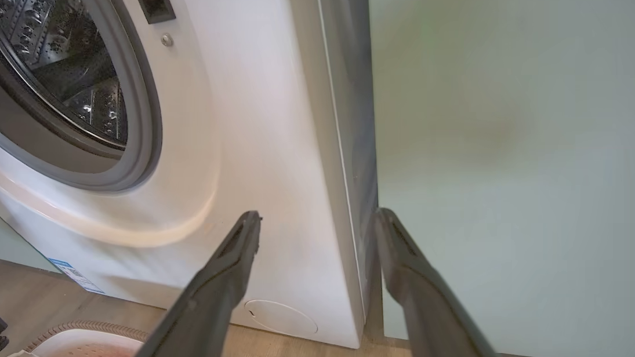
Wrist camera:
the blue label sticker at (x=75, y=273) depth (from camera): 54 cm.
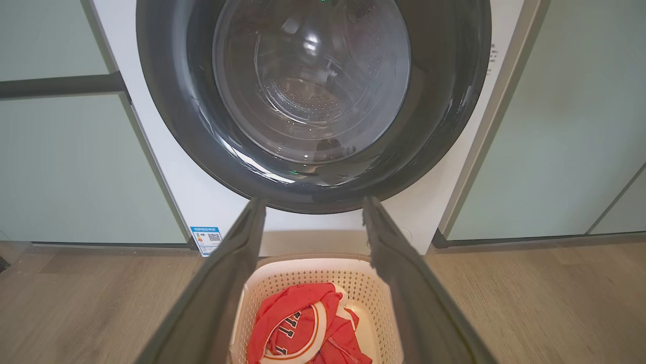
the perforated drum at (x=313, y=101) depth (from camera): 44 cm.
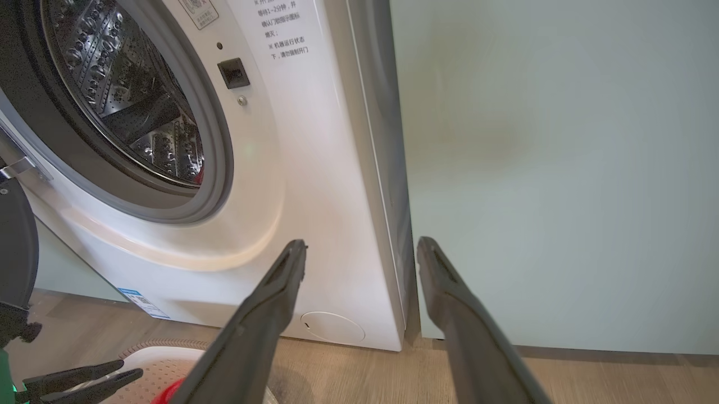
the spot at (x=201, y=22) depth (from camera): 21 cm.
